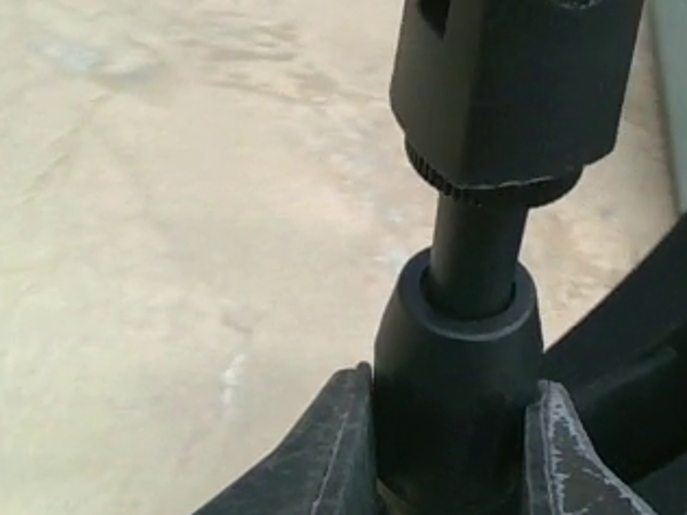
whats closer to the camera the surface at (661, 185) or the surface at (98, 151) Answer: surface at (98, 151)
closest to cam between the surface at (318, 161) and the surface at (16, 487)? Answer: surface at (16, 487)
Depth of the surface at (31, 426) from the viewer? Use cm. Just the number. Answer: 31.2
